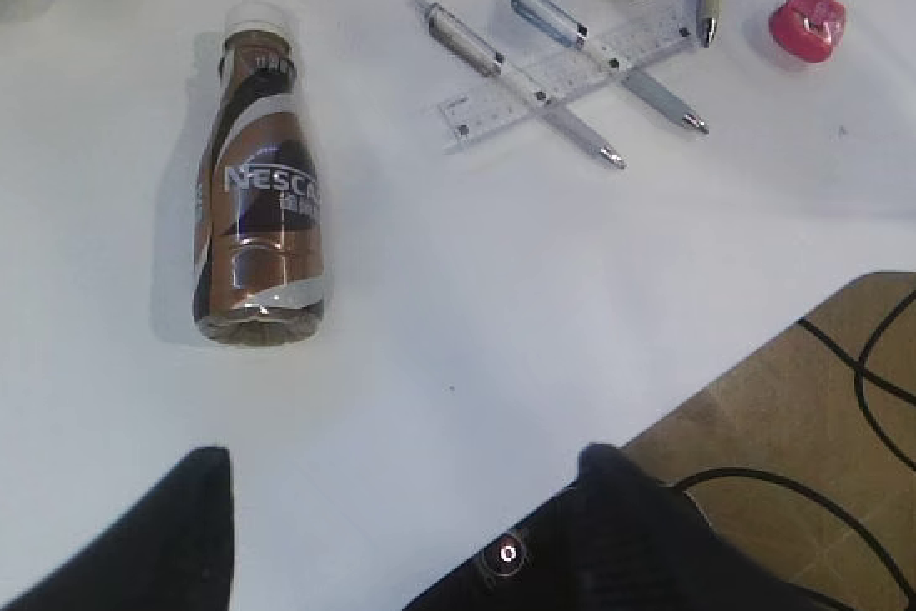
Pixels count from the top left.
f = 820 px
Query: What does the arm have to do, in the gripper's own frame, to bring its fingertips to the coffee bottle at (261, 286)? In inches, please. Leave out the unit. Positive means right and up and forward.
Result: -2.3, -2.0, +8.7
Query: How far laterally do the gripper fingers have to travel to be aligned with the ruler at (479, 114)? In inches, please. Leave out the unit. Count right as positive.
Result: +1.7
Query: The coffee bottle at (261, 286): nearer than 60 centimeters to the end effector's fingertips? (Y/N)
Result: Y
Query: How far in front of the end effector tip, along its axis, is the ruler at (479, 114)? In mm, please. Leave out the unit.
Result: 346
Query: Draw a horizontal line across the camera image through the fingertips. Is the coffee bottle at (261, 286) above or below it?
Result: above
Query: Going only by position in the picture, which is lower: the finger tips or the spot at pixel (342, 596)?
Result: the spot at pixel (342, 596)
